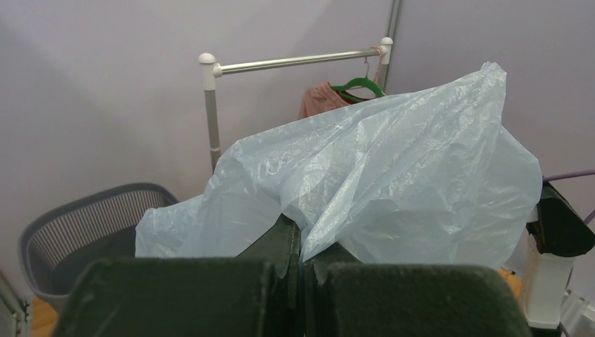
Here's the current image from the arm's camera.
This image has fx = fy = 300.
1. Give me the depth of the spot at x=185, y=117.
Approximately 77.6 cm.
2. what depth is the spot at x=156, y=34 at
That's 65.3 cm.
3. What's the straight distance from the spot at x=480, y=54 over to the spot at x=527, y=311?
Straight line: 66.2 cm.
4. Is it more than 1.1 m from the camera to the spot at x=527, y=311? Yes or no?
No.
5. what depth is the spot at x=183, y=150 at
Depth: 81.3 cm.
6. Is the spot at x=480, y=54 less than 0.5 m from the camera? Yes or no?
No.
